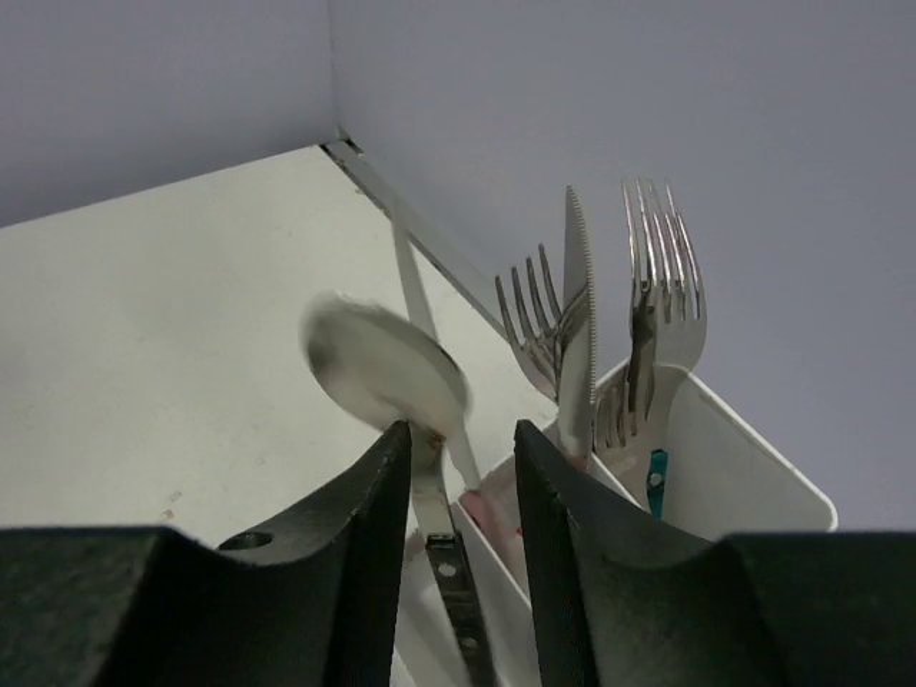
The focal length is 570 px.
Turn the picture upside down. Is the spoon at (388, 365) now to the left or right of the holder stand forks at (666, 288)?
Answer: Right
Suppose a toss meant for the serrated knife at (576, 317) hit the spoon at (388, 365) instead. Did it go wide to the right or left of the target, as seen by the camera?
Answer: Left
Suppose the holder stand forks at (666, 288) were placed in the spoon at (388, 365)'s spot. Would it appear larger in the camera image than it does now?
Answer: Yes
Turning the photo 90 degrees so its right edge becomes the bottom, would the serrated knife at (576, 317) be below or above the gripper?
Answer: Below
